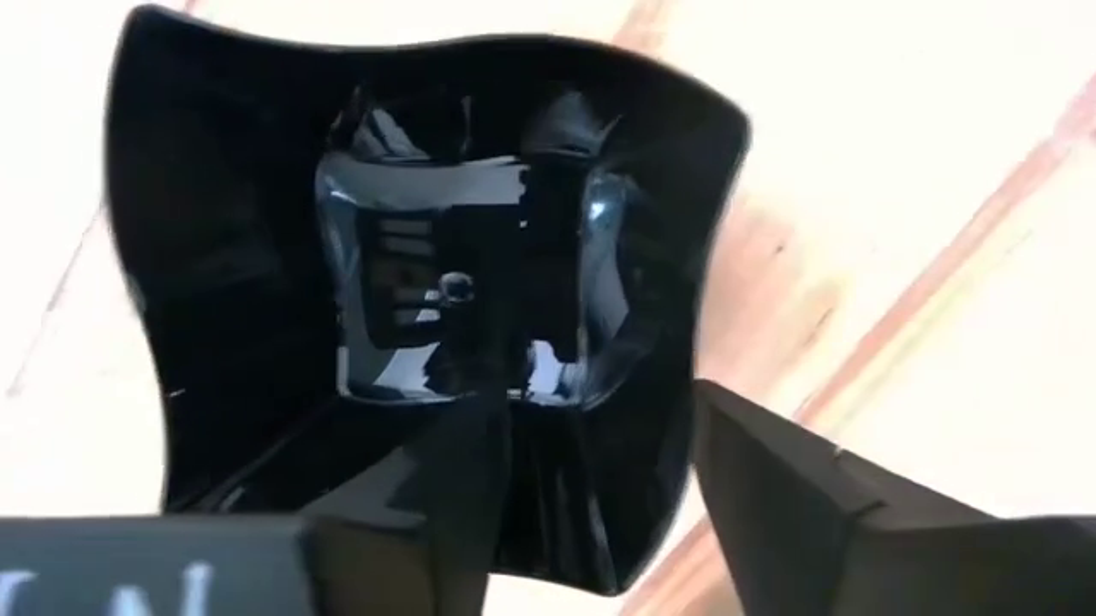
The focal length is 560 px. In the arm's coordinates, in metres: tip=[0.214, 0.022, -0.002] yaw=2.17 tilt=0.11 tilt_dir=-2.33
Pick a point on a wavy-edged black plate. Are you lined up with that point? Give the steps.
Wavy-edged black plate: at (428, 293)
Spot straight below the gripper: (603, 408)
Offset right in the image: about -0.035 m
Offset up in the image: about 0.023 m
Image right, in the arm's axes = (cos(yaw), sin(yaw)) = (cos(2.17), sin(2.17)) = (-0.564, 0.826)
Image up, in the arm's axes = (-sin(yaw), cos(yaw)) = (-0.826, -0.564)
Move = offset right * image right + offset up * image up = -0.035 * (-0.564, 0.826) + 0.023 * (-0.826, -0.564) = (0.001, -0.042) m
Goal = tip + move = (0.214, 0.022) + (0.001, -0.042) = (0.215, -0.020) m
Length of the move = sqrt(0.001^2 + (-0.042)^2) = 0.042 m
Lined up (within 0.02 m)? 0.042 >= 0.02, so no
